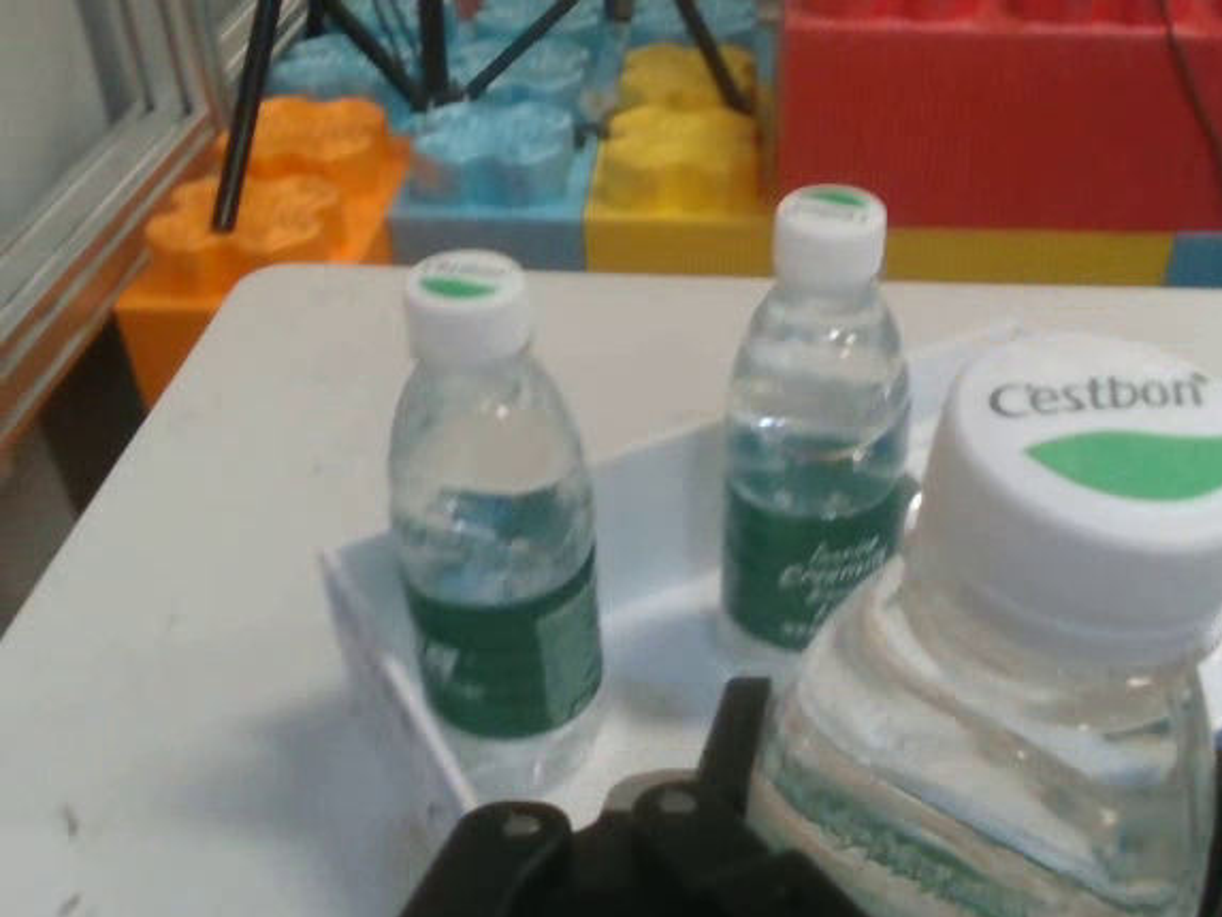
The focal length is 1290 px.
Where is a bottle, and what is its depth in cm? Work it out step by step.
Location: (491, 489)
Edges: (393, 529), (591, 517)
Size in the image = √((591 − 393)² + (529 − 517)²) = 198 px
Physical size ≈ 5.6 cm
Distance from the camera = focal length × physical size ÷ size in the image = 1290 × 5.6 ÷ 198 = 36.5 cm
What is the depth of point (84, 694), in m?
0.467
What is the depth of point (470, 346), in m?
0.329
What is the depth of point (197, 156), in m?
0.987
